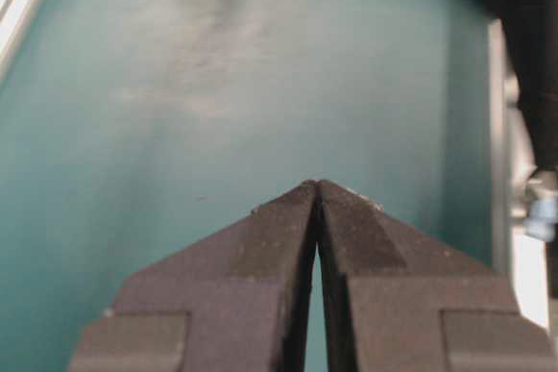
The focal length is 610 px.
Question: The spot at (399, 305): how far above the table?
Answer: Roughly 180 millimeters.

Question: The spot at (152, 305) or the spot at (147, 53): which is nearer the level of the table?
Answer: The spot at (147, 53).

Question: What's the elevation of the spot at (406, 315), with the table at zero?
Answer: Roughly 180 millimeters.

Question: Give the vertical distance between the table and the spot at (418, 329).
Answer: Roughly 182 millimeters.

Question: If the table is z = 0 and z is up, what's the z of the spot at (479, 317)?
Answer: Roughly 182 millimeters.

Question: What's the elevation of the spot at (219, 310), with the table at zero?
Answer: Roughly 179 millimeters.

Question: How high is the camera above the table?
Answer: Roughly 241 millimeters.

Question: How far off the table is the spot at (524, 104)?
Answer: Roughly 63 millimeters.

